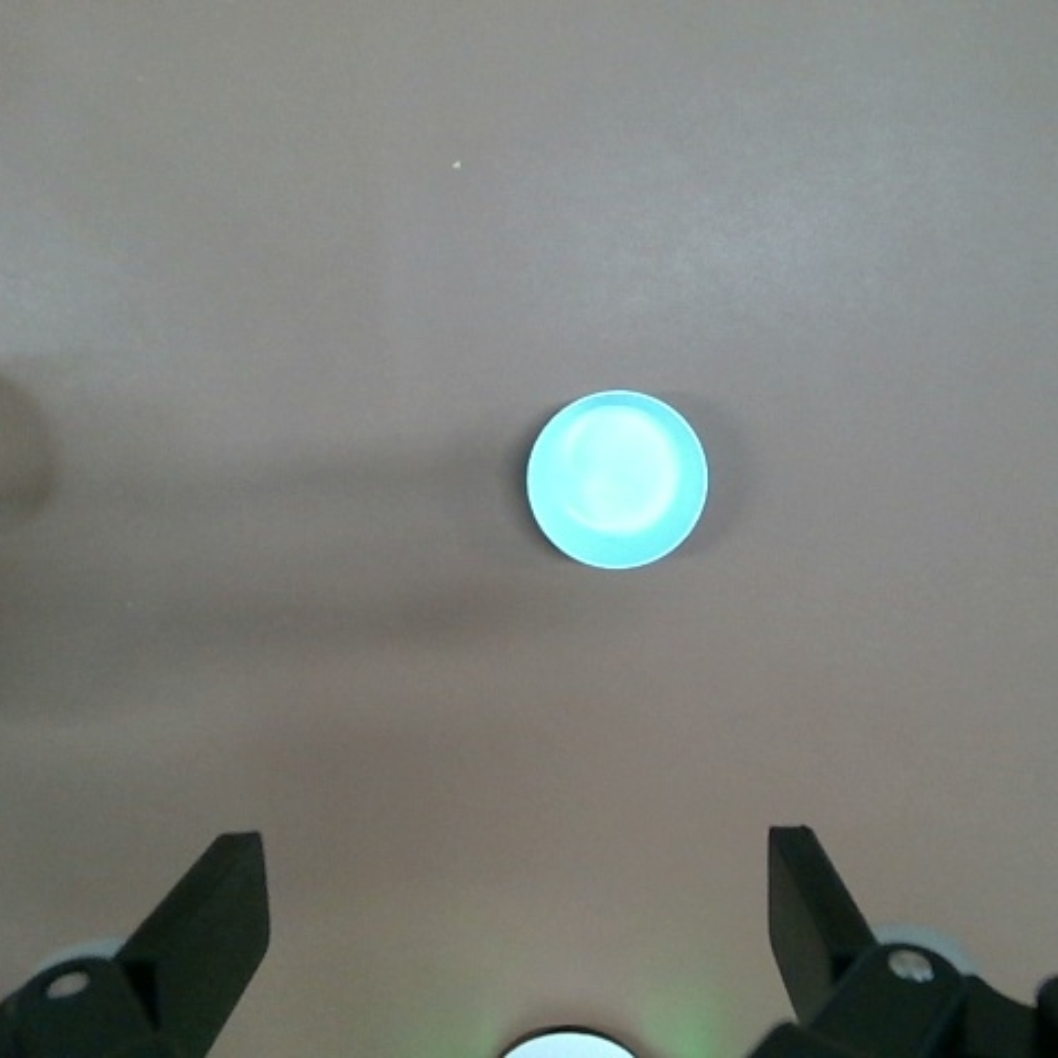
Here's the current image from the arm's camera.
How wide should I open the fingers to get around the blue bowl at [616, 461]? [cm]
12.1 cm.
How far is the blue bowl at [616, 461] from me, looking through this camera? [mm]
597 mm.
